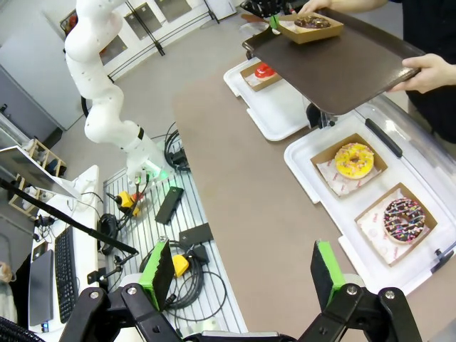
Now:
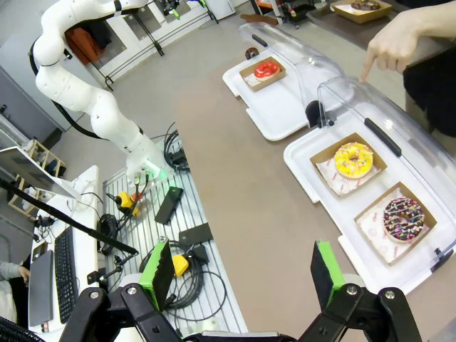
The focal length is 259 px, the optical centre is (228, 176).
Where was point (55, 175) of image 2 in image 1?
[56, 175]
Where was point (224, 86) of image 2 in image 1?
[224, 86]
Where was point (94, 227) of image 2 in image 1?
[94, 227]
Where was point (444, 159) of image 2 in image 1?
[445, 160]
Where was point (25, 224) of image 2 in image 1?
[25, 223]
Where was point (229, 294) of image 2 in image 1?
[229, 294]
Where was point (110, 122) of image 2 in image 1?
[111, 121]
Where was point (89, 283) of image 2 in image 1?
[89, 283]
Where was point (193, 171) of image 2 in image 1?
[193, 171]
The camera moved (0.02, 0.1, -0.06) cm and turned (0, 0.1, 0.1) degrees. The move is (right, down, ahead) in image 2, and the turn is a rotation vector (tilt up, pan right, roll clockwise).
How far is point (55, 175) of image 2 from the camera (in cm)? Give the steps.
Same point in image 1: (56, 175)
Lens distortion: too large to triangulate
Depth by eye ≈ 295.0 cm
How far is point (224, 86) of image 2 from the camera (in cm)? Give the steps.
Same point in image 1: (224, 86)
Lens distortion: small
Corrected for the turn = (224, 86) rotated by (0, -0.1, -0.1) degrees = (223, 86)
Disparity in x = 223 − 224 = -1 px, too small to triangulate
Depth by eye ≈ 97.1 cm
